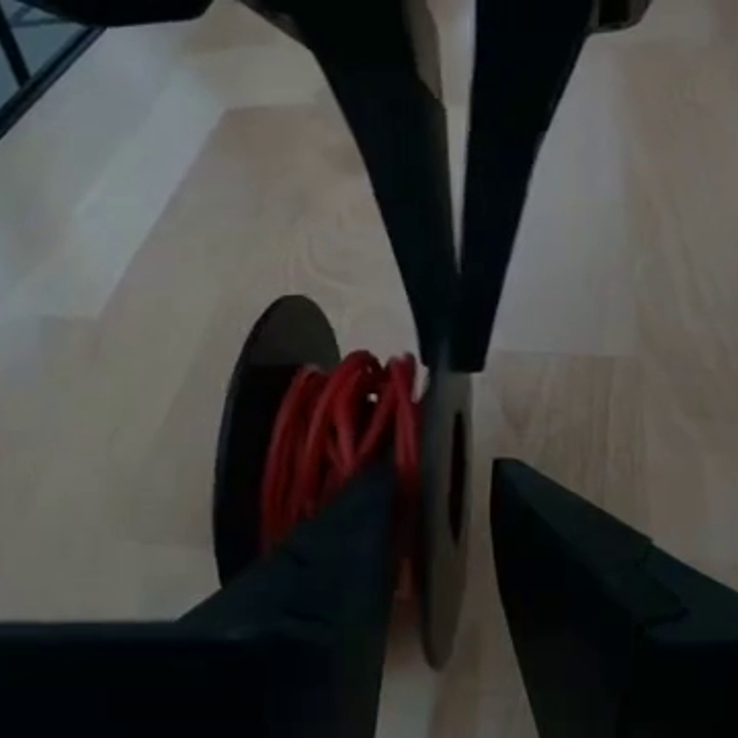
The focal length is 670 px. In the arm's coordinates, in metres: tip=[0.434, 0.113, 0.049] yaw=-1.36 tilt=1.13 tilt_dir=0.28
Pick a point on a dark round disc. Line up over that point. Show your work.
Dark round disc: pixel (290, 345)
Going straight down, the gripper lands at: (441, 489)
Offset right in the image ≈ -0.027 m
Offset up in the image ≈ 0.032 m
Image right, in the arm's axes = (cos(yaw), sin(yaw)) = (cos(-1.36), sin(-1.36)) = (0.209, -0.978)
Image up, in the arm's axes = (-sin(yaw), cos(yaw)) = (0.978, 0.209)
Move = offset right * image right + offset up * image up = -0.027 * (0.209, -0.978) + 0.032 * (0.978, 0.209) = (0.026, 0.033) m
New position = tip + move = (0.434, 0.113) + (0.026, 0.033) = (0.460, 0.146) m
Distance to move = sqrt(0.026^2 + 0.033^2) = 0.042 m
Lined up to begin with (within 0.02 m)? 0.042 >= 0.02, so no
